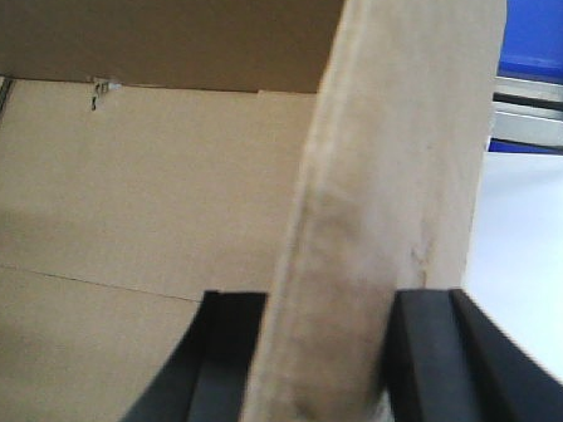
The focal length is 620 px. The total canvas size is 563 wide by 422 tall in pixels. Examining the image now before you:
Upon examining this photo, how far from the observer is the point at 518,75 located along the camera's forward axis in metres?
0.78

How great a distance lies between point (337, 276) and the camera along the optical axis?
0.08 meters

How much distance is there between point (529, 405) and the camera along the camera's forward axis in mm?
74

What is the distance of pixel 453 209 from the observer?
18.6 cm

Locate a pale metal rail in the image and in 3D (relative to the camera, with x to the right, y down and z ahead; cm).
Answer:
[530,121], at (31.2, -11.2, 76.3)

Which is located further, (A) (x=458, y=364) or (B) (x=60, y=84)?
(B) (x=60, y=84)

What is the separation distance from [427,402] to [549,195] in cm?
69.0

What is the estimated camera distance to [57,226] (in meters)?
0.40

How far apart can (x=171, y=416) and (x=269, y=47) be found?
0.863ft

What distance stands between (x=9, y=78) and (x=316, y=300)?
1.388 feet

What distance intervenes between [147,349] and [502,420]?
1.007 feet

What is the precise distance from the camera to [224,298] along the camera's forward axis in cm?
10.6

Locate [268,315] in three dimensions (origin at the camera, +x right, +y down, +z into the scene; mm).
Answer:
(-1, 12, 77)

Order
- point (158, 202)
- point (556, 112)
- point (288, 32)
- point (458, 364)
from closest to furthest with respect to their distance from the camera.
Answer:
point (458, 364) < point (288, 32) < point (158, 202) < point (556, 112)

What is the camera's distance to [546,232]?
2.169ft

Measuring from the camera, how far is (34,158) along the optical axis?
42.3 cm

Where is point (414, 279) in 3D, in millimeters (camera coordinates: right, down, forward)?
(26, 14, 125)

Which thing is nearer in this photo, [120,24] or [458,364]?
[458,364]
